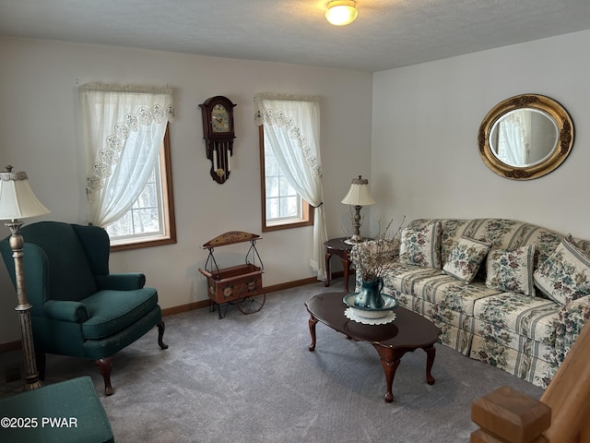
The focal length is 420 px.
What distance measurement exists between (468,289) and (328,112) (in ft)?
8.36

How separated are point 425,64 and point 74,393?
433 centimetres

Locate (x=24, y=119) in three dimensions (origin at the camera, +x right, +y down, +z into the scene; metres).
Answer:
(-2.17, -0.82, 3.38)

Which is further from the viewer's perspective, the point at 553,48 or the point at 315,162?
the point at 315,162

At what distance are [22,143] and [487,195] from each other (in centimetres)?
414

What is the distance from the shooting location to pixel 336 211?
5156mm

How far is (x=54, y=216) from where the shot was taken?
11.8 ft

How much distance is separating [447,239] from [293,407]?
2319mm

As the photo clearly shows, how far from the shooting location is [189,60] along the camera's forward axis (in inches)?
157

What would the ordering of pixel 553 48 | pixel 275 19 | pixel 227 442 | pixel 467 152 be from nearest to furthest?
pixel 227 442
pixel 275 19
pixel 553 48
pixel 467 152

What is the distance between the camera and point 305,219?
4980mm

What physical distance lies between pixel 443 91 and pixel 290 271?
257 centimetres

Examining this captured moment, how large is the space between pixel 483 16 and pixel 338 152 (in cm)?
236

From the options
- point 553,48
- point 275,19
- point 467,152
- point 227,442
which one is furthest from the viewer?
point 467,152

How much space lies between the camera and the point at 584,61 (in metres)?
3.31

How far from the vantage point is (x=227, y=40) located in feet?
11.3

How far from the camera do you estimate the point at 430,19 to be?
2973mm

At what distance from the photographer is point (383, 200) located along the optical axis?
5.27 metres

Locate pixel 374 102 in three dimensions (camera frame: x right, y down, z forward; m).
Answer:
(0.98, -1.46, 5.22)

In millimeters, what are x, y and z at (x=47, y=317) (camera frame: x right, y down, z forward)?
(-1695, 653, 2893)

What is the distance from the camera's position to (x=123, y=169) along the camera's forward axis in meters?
3.81

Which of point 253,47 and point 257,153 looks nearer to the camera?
point 253,47
